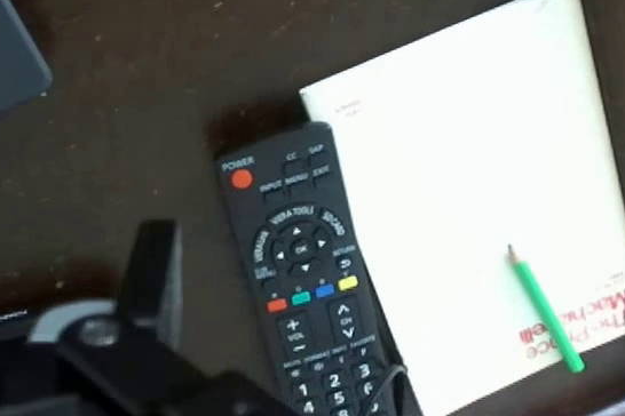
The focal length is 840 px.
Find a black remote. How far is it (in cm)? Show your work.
Location: (302, 254)
Edge pixels: (256, 308), (368, 275)
Span in the image = √((368 − 256)² + (308 − 275)²) = 117 px
Real span ≈ 5.2 cm
Depth = focal length × real span ÷ span in the image = 840 × 5.2 ÷ 117 = 37.3 cm
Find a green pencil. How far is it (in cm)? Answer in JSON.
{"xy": [545, 310], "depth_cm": 40.7}
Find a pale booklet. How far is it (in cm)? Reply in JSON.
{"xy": [455, 174], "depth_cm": 38.5}
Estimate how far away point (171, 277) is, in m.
0.136
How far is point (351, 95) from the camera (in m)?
0.364
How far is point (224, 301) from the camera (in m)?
0.396
